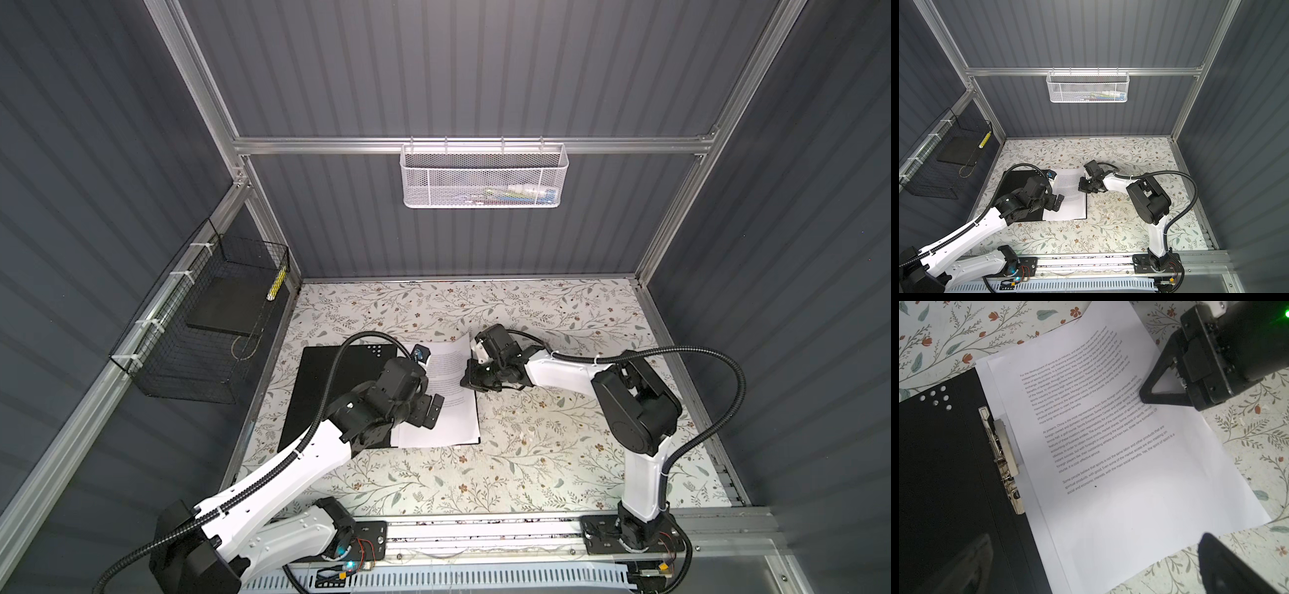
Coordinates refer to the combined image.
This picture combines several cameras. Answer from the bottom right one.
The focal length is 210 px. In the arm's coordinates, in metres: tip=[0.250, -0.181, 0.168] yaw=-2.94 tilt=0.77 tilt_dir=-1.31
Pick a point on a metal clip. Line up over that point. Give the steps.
Metal clip: at (1005, 458)
Spot straight below the gripper: (1100, 516)
Gap right in the image ≈ -0.114 m
Gap up in the image ≈ 0.062 m
Image right, in the arm's axes = (cos(yaw), sin(yaw)) = (cos(-2.94), sin(-2.94)) = (-0.980, -0.200)
Image up, in the arm's axes = (-sin(yaw), cos(yaw)) = (0.200, -0.980)
Move = gap right * image right + gap up * image up = -0.114 * (-0.980, -0.200) + 0.062 * (0.200, -0.980) = (0.124, -0.038) m
Goal = tip + move = (0.250, -0.181) + (0.124, -0.038) = (0.374, -0.219) m
Length of the move = sqrt(0.124^2 + (-0.038)^2) = 0.130 m
Lined up already (within 0.02 m)? 0.130 >= 0.02, so no
